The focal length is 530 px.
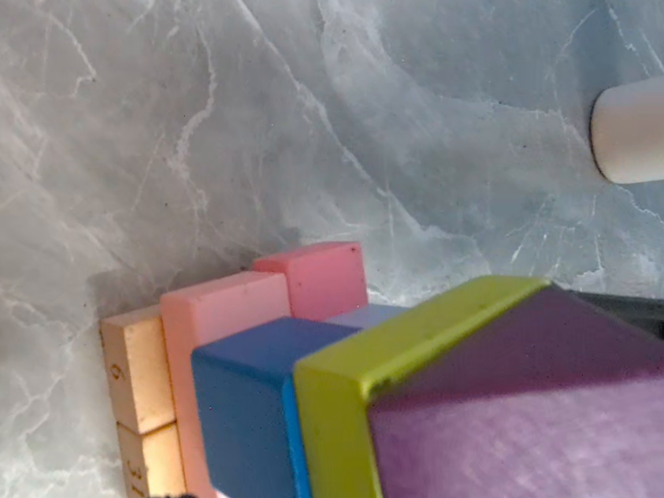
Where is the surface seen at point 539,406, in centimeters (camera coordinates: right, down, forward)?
(2.6, 2.0, 8.4)

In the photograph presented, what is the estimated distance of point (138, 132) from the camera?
0.443 feet

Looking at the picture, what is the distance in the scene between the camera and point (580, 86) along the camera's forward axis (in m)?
0.335

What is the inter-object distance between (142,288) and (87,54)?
6.0 cm

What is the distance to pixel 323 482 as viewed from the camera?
0.095 metres

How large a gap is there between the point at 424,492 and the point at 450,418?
0.011 m

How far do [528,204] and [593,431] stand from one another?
0.716 ft

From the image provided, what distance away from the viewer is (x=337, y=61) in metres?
0.194

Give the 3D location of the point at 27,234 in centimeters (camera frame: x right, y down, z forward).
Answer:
(-7.2, -0.3, 11.3)

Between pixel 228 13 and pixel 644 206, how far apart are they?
322 millimetres

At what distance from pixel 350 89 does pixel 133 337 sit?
0.120 metres

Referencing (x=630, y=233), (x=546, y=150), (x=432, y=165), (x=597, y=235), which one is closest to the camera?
(x=432, y=165)

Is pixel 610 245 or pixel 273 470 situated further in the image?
pixel 610 245

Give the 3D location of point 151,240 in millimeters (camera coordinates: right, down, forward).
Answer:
(-49, -2, 138)

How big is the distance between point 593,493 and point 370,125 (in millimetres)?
143

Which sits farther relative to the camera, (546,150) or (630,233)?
(630,233)

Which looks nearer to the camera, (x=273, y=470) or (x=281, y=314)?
(x=273, y=470)

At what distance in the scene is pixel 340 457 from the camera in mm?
90

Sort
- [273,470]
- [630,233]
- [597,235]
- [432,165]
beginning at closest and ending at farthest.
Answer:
[273,470] < [432,165] < [597,235] < [630,233]

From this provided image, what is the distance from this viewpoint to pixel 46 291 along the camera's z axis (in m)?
0.116

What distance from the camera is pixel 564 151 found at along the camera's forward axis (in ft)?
1.049

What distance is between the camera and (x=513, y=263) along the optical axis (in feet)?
0.919

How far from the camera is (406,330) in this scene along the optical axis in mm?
105
